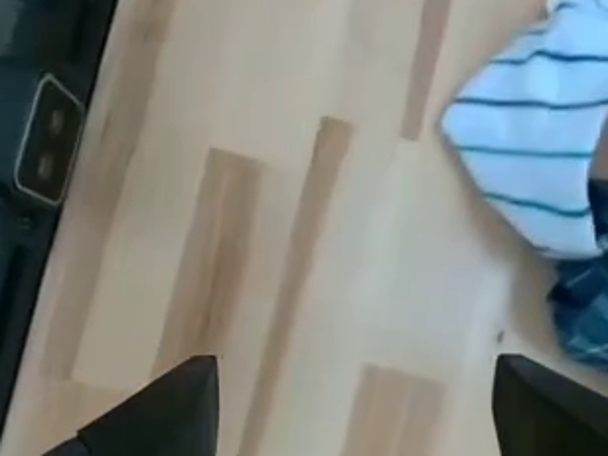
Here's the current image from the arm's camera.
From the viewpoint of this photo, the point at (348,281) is 27.9 centimetres away.
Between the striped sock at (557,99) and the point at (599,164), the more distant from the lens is the point at (599,164).
